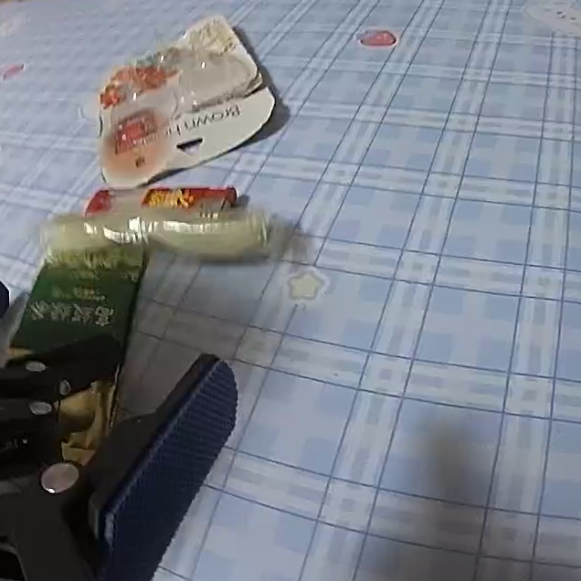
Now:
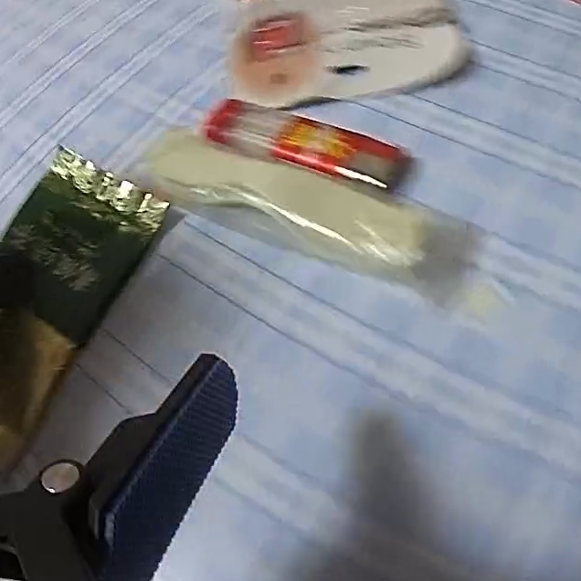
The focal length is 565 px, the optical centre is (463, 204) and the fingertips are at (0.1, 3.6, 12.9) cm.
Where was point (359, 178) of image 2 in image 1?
[201, 219]
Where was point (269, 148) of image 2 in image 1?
[134, 215]
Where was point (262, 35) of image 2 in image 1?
[124, 131]
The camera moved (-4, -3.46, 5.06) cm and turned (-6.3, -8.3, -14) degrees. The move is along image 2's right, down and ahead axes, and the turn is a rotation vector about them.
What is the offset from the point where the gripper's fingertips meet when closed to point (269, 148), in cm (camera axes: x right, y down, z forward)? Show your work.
In image 1: (134, 215)
Lens distortion: too large to triangulate
Depth by eye: about 20.5 cm
Right of the camera: about -7.4 cm
Down from the camera: about -2.1 cm
From the fingertips = (right, down, depth) - fingertips = (-7.4, -2.1, 20.5) - (0.1, 3.6, 12.9) = (-7.5, -5.7, 7.6) cm
Would closing now pinch that exact spot? no
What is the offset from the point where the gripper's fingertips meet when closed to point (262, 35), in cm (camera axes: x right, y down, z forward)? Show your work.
In image 1: (124, 131)
Lens distortion: too large to triangulate
Depth by eye: about 25.5 cm
Right of the camera: about -9.8 cm
Down from the camera: about -8.3 cm
From the fingertips = (right, down, depth) - fingertips = (-9.8, -8.3, 25.5) - (0.1, 3.6, 12.9) = (-9.9, -11.9, 12.6) cm
Would closing now pinch that exact spot? no
